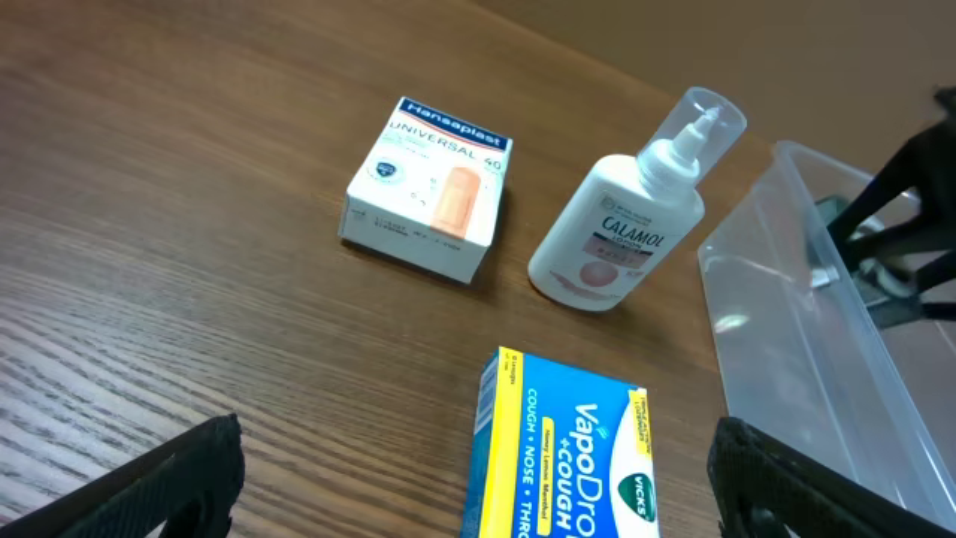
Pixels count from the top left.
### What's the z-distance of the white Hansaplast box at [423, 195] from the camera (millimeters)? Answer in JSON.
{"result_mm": 263}

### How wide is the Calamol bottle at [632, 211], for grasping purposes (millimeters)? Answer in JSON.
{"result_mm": 59}

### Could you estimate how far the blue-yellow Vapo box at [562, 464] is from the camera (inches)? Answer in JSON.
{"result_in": 8.0}

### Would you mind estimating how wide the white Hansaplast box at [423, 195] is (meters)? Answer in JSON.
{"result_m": 0.078}

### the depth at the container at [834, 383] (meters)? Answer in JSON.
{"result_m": 0.225}

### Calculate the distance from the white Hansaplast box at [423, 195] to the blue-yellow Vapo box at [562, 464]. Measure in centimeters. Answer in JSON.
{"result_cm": 15.1}

